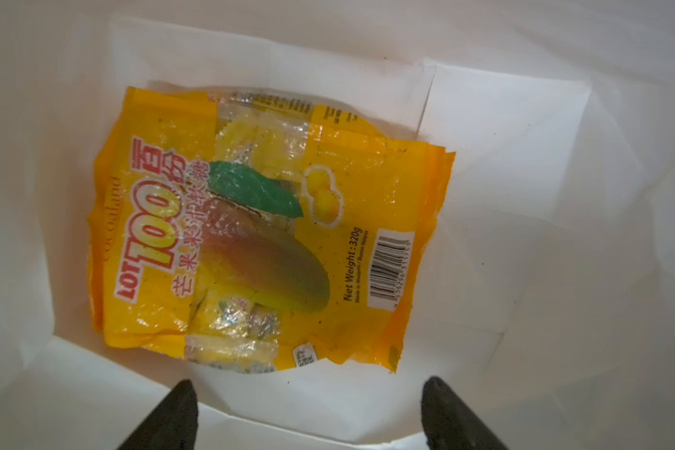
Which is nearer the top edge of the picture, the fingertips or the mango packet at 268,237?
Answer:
the mango packet at 268,237
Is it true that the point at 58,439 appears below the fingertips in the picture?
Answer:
yes
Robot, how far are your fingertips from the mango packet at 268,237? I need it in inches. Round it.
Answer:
3
